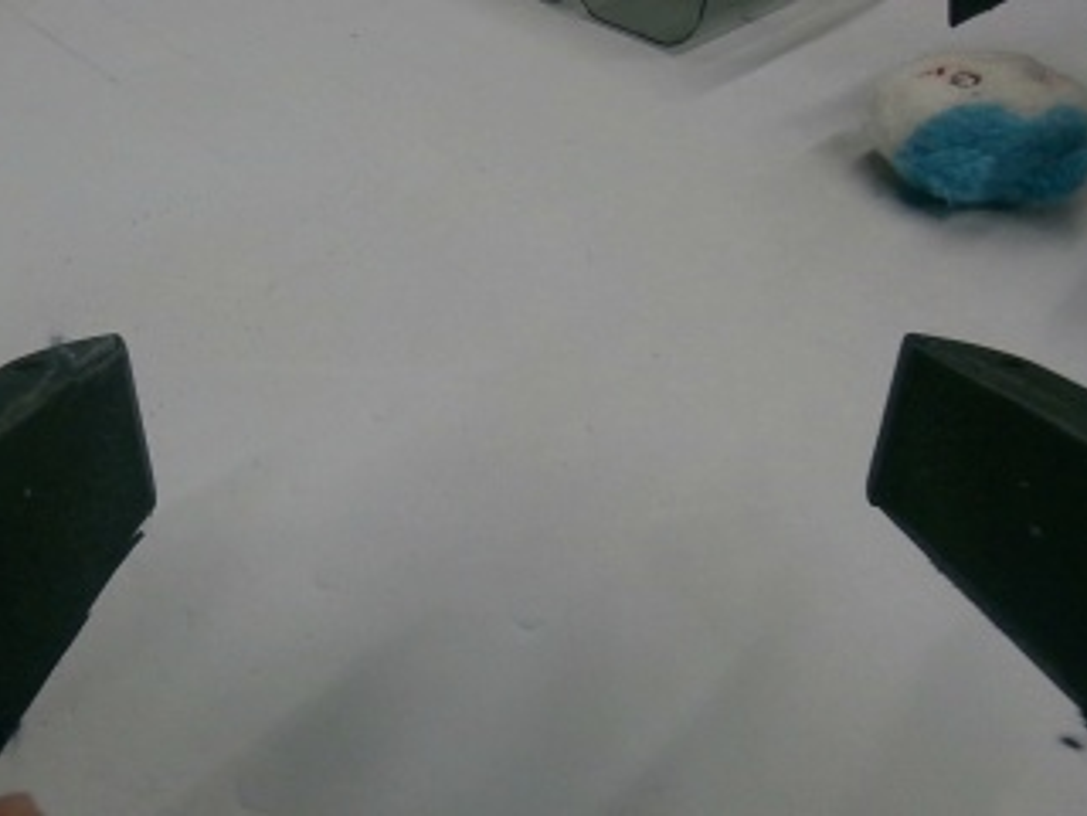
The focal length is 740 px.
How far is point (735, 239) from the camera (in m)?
0.213
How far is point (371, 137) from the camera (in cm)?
24.1
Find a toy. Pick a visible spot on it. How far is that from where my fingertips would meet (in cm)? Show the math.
Where the fingertips would meet: at (505, 376), depth ~ 10.8 cm
Toy: at (983, 124), depth ~ 21.0 cm
Ahead = object depth - fingertip depth = 21.0 - 10.8 = 10.2 cm
Right of the fingertips ~ 14.2 cm
Down from the fingertips ~ -7.7 cm
Total distance = sqrt(ahead**2 + right**2 + down**2) = sqrt(10.2**2 + 14.2**2 + (-7.7)**2) = 19.1 cm
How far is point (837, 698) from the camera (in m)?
0.125
